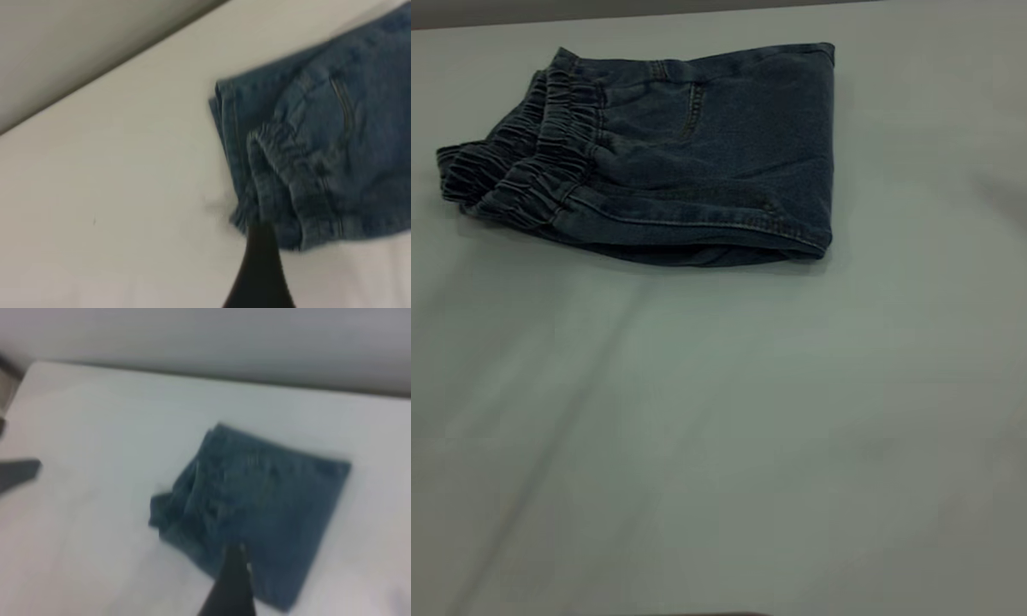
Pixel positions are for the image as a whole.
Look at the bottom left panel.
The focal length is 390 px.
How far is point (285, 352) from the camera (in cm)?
63.8
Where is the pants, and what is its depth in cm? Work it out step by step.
Location: (256, 506)
Opposite edges: (177, 478), (321, 539)
Apparent span = √((321 - 177)² + (539 - 478)²) = 156 px
True span ≈ 26.3 cm
Depth = focal length × true span / apparent span = 390 × 26.3 / 156 = 65.8 cm
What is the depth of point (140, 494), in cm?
72.8
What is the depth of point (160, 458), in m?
0.735
